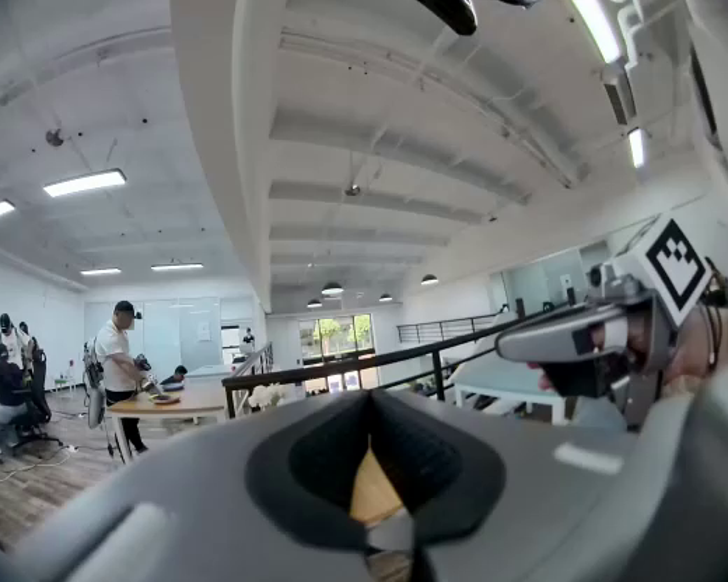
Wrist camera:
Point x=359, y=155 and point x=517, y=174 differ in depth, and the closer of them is point x=359, y=155.
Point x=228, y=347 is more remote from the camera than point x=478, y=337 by fourteen feet.
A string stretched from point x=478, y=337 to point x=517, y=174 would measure twelve feet.
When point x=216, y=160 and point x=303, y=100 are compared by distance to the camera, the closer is point x=216, y=160.
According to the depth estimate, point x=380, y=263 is twenty-three feet from the camera.
